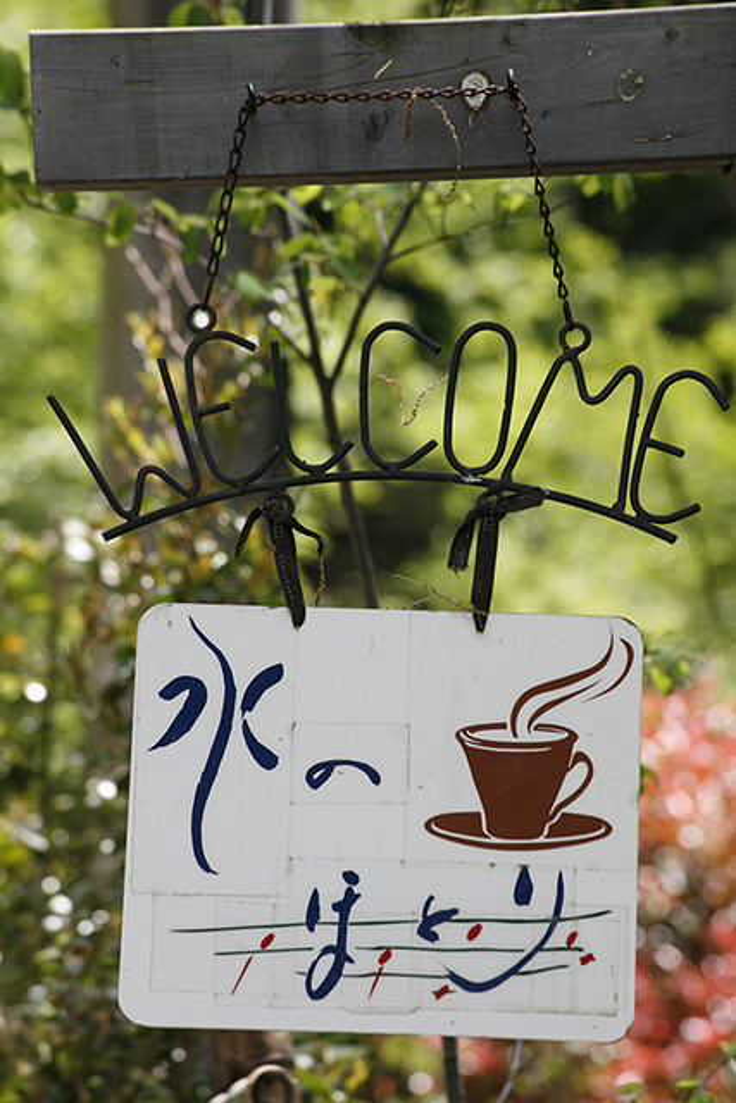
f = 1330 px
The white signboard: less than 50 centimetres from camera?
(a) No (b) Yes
a

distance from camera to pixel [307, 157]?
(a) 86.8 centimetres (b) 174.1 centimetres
a

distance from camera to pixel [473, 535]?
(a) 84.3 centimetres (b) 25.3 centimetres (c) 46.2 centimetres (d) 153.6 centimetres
a

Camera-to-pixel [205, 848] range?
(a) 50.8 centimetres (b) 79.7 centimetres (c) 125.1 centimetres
b

